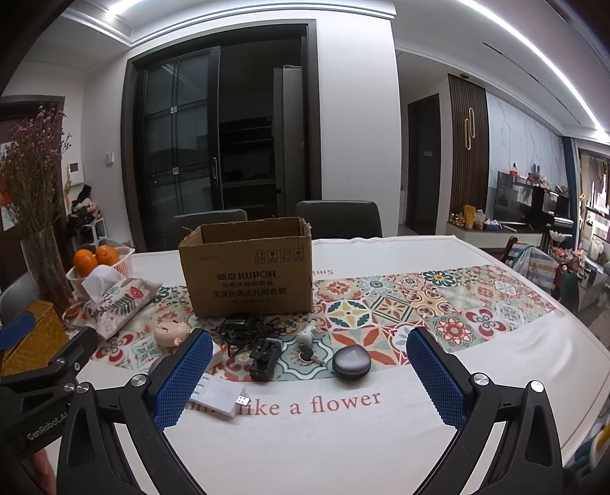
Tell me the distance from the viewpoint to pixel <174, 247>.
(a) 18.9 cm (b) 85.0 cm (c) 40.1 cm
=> b
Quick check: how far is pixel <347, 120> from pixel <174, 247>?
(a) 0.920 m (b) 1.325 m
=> b
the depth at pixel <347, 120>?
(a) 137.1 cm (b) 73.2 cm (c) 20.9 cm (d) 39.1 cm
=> a
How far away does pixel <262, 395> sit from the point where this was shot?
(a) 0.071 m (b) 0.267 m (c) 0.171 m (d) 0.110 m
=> b
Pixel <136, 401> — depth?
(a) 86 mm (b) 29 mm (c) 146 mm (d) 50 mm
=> d
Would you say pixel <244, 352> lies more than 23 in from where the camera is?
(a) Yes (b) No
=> b
